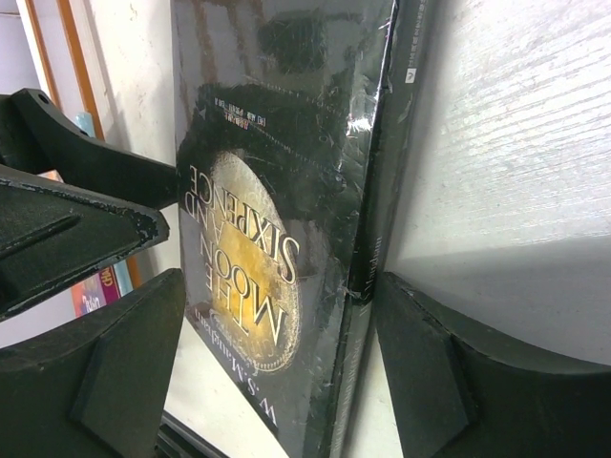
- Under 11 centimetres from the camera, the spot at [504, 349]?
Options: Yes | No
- Yes
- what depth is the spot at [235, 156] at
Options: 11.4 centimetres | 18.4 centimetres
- 18.4 centimetres
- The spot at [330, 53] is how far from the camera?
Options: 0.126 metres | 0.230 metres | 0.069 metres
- 0.126 metres
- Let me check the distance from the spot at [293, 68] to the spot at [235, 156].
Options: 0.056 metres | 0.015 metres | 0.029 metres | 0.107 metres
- 0.056 metres
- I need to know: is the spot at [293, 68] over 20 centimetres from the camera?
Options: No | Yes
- No
